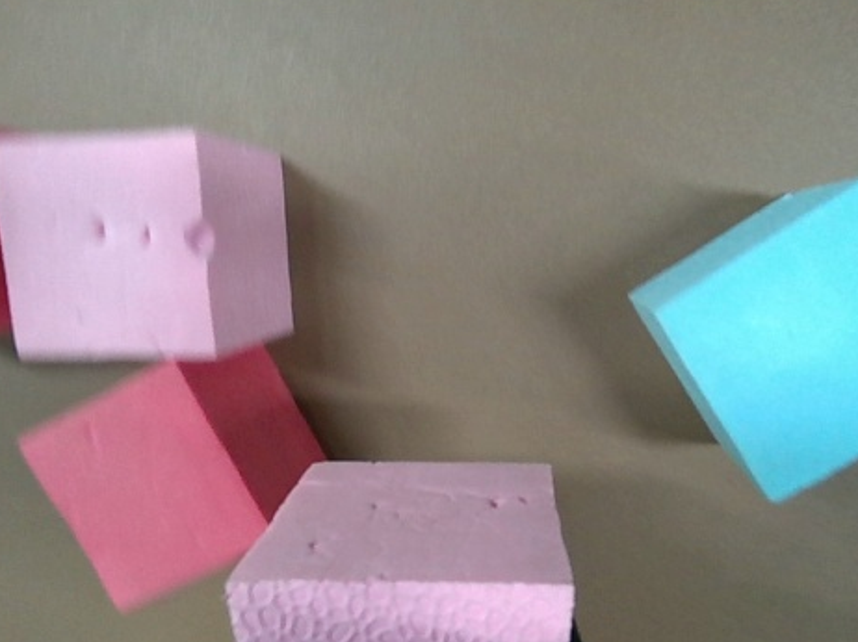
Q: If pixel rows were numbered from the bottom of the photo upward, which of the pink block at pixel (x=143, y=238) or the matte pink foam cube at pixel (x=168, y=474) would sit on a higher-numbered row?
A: the pink block
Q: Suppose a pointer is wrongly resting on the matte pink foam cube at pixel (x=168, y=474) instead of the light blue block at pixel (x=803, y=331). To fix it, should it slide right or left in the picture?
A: right
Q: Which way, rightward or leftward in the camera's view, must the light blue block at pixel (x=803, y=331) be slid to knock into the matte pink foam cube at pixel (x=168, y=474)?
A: leftward
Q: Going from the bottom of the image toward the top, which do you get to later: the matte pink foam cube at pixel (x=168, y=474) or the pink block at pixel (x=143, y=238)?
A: the pink block
